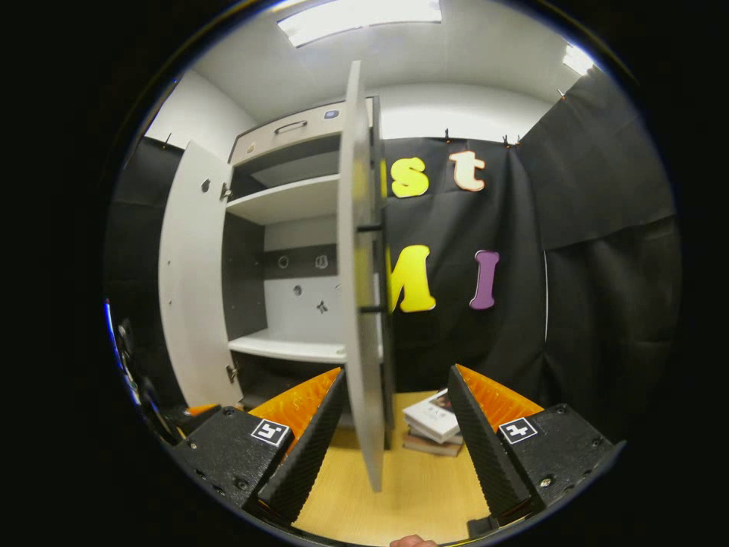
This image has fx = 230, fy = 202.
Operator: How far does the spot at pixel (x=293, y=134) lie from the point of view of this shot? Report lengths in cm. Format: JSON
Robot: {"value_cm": 50.4}
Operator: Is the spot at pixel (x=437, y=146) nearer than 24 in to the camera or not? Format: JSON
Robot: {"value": false}
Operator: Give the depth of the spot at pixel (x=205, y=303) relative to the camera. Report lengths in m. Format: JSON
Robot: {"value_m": 0.529}
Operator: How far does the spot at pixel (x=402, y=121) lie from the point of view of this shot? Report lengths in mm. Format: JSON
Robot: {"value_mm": 1008}
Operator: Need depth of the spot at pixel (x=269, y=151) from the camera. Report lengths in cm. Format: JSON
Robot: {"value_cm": 52.2}
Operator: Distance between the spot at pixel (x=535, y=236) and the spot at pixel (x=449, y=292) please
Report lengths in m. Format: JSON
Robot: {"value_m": 0.559}
